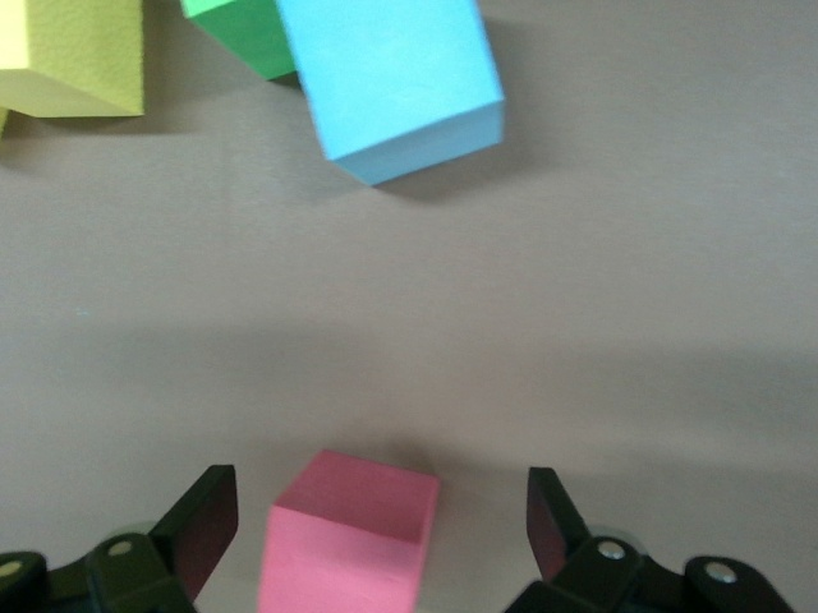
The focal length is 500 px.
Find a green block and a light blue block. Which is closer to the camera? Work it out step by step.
Green block: at (248, 26), depth ≈ 18.3 cm
Light blue block: at (399, 73), depth ≈ 16.0 cm
Comparison: 16.0 < 18.3
Closer: light blue block
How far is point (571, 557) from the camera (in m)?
0.10
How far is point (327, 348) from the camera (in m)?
0.24
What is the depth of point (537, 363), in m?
0.22
